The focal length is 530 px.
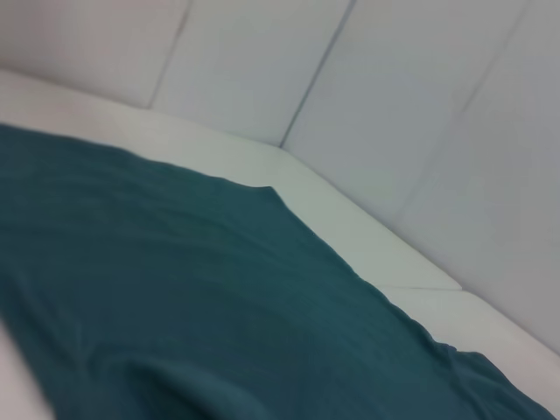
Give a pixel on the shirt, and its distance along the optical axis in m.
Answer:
[175,297], 0.493 m

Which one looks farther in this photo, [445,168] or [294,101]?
[294,101]

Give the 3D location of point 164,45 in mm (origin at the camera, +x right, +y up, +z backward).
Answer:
(-204, 311, -994)

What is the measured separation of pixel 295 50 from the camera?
1.176m

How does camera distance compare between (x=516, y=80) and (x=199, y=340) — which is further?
(x=516, y=80)

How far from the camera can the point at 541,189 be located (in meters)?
0.883

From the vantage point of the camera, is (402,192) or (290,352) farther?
(402,192)

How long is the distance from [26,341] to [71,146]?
1.290ft

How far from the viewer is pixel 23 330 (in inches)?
14.54

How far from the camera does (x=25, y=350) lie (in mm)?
354

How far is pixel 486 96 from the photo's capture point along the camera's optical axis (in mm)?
968

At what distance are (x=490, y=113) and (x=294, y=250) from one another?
1.580ft

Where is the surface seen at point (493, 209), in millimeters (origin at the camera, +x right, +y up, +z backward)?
(384, 7, -938)

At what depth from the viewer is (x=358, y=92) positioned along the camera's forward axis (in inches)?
46.28

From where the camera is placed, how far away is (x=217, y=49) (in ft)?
3.476

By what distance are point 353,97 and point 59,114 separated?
0.637 metres

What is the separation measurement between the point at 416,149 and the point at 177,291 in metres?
0.701

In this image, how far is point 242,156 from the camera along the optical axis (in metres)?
1.070
